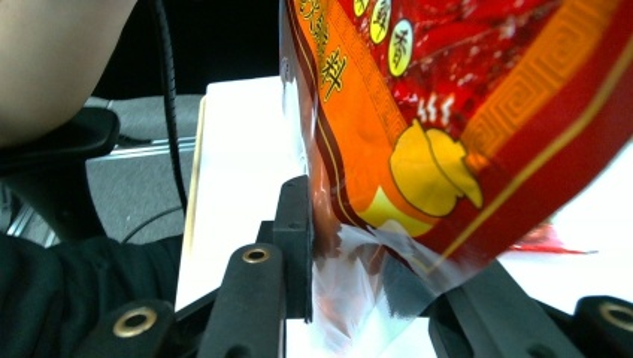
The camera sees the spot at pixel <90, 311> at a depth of 12.2in.
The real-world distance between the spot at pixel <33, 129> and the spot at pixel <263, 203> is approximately 9.9in.
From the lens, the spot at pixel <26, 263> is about 12.3in away.
